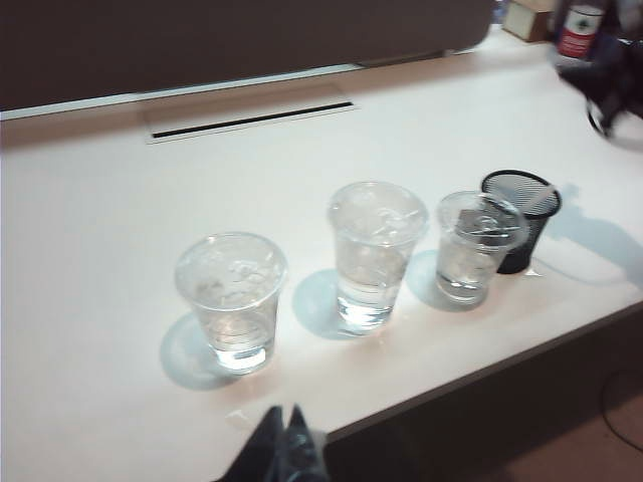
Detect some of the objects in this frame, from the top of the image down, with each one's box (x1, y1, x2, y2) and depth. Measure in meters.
- bottle with red label: [558, 0, 607, 58]; 0.974 m
- black mesh pen holder: [481, 170, 562, 274]; 0.553 m
- clear plastic cup: [329, 182, 428, 334]; 0.417 m
- clear plastic cup: [436, 192, 527, 304]; 0.481 m
- clear plastic cup: [175, 233, 287, 375]; 0.390 m

